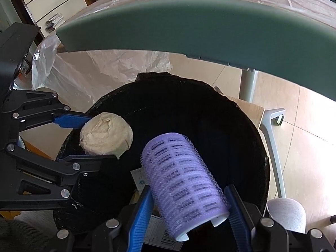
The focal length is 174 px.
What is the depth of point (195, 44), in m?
0.090
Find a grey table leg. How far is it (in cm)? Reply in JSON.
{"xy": [248, 85], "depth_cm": 60.7}
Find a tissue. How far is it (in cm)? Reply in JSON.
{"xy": [105, 136], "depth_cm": 15.4}
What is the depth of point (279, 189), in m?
0.675
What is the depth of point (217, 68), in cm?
117.6
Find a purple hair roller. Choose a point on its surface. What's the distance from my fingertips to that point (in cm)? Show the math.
Where the fingertips would meet: pixel (191, 196), depth: about 12.9 cm
Purple hair roller: pixel (183, 184), depth: about 10.1 cm
Forward = object depth - fingertip depth = 10.1 - 12.9 = -2.8 cm
Right of the fingertips: about -0.5 cm
Down from the fingertips: about -1.5 cm
Total distance = sqrt(forward^2 + right^2 + down^2) = sqrt((-2.8)^2 + (-0.5)^2 + (-1.5)^2) = 3.2 cm
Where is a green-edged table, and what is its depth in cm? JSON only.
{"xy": [226, 32], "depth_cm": 7.4}
